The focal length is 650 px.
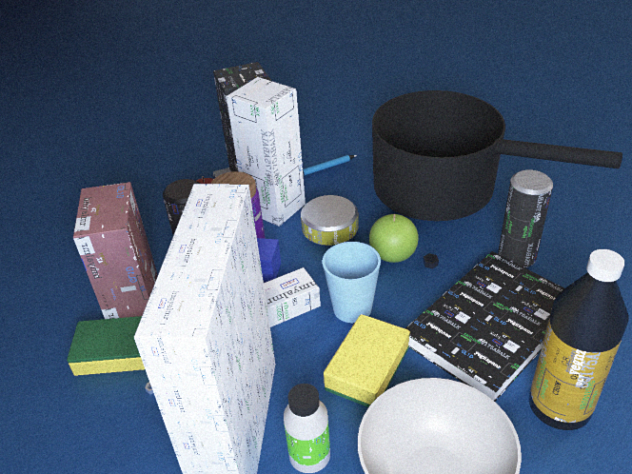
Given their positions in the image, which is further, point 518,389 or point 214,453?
point 518,389

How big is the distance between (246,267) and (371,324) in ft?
0.77

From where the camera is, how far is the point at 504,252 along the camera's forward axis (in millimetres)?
893

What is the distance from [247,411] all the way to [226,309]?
14.5 cm

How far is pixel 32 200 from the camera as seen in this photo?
42.71 inches

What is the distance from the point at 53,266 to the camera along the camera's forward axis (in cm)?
95.7

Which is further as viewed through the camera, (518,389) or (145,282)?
(145,282)

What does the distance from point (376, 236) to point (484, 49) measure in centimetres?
74.1

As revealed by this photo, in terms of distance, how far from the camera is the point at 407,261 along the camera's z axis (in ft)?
3.03

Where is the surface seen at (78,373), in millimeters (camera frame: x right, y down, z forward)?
(-287, 165, 795)

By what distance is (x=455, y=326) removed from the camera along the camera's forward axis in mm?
798

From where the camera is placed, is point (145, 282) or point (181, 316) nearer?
point (181, 316)

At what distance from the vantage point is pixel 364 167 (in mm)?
1107

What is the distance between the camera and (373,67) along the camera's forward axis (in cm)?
139.4

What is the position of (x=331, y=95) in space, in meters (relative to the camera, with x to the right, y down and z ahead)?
(0.032, -0.282, 1.307)

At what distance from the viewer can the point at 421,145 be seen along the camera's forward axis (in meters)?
1.12

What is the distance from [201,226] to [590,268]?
1.161 feet
